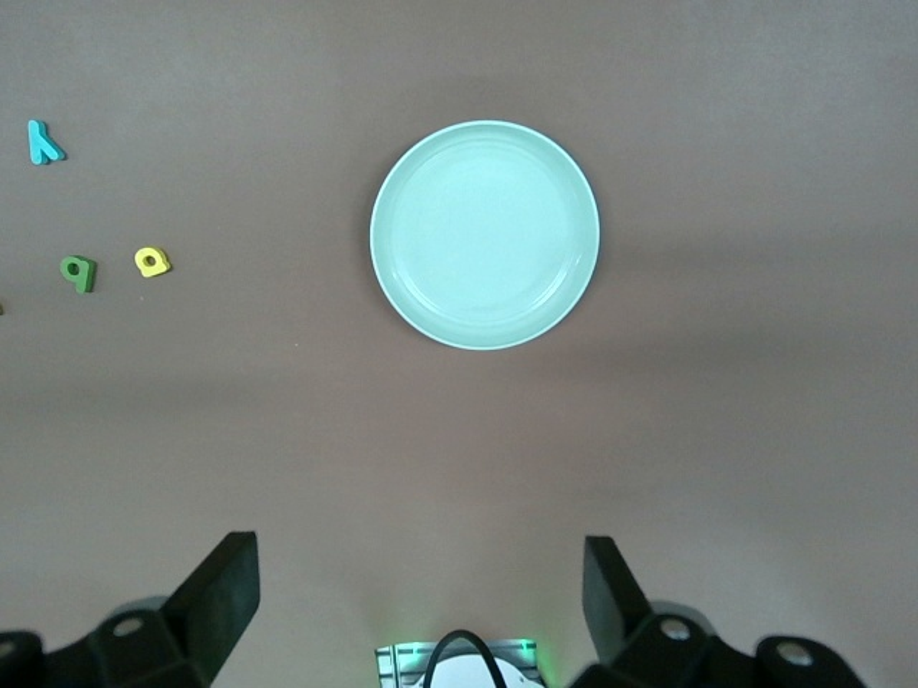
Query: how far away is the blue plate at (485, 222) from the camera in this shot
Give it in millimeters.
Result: Somewhere near 494 mm.
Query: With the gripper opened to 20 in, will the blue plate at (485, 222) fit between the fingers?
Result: Yes.
